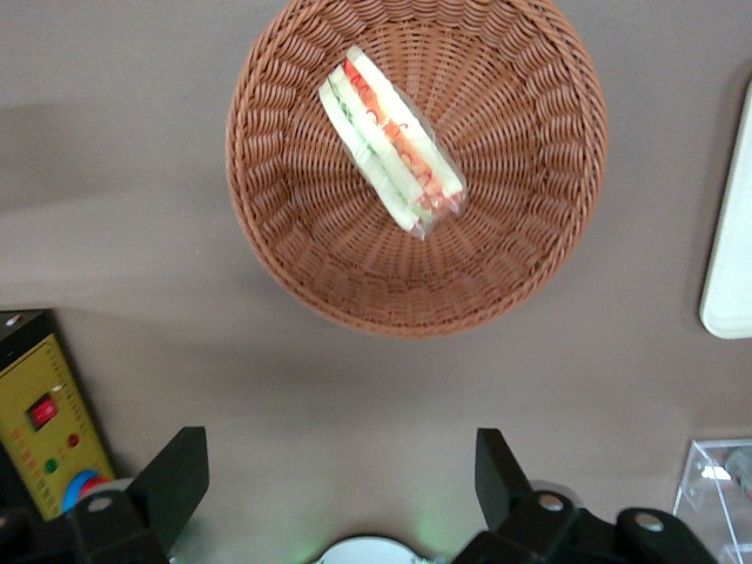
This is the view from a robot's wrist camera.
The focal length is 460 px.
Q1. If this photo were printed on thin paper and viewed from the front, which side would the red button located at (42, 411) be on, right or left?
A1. Left

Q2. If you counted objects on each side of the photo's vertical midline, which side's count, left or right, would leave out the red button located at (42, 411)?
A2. Right

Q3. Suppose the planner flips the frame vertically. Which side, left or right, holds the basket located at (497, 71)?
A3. Right

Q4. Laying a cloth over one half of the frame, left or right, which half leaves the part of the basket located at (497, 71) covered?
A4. Right

